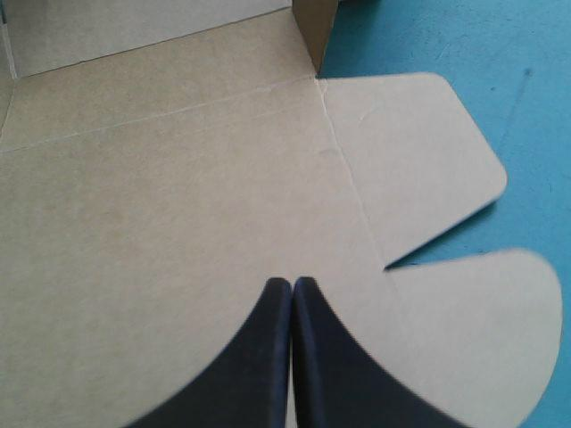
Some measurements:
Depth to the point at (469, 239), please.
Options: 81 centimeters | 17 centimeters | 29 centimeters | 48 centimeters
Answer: 29 centimeters
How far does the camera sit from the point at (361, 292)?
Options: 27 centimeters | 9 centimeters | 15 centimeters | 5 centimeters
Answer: 27 centimeters
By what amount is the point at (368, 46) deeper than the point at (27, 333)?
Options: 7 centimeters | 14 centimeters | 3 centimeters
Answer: 14 centimeters
